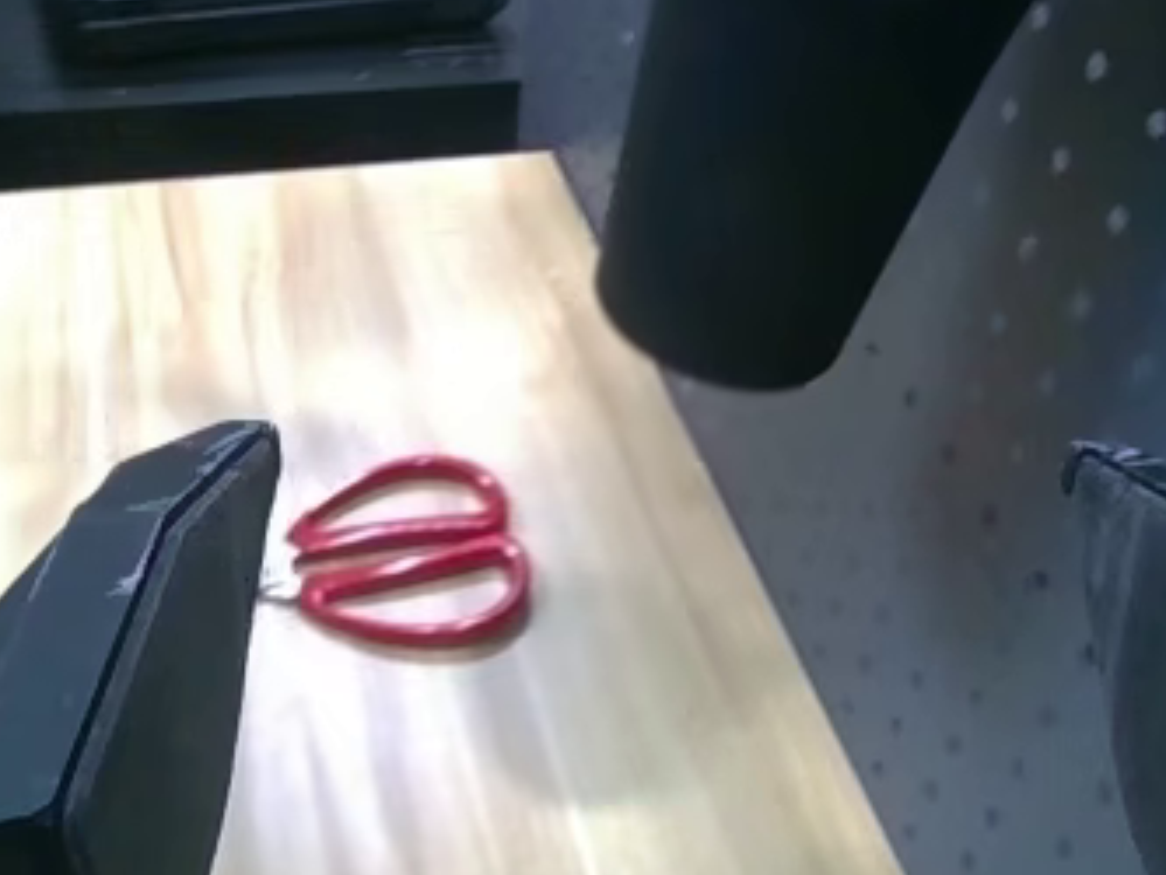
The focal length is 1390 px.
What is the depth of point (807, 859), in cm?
45.2
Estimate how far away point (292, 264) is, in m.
0.66
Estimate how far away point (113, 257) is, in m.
0.65
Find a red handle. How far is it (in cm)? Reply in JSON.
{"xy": [327, 589], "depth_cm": 51.2}
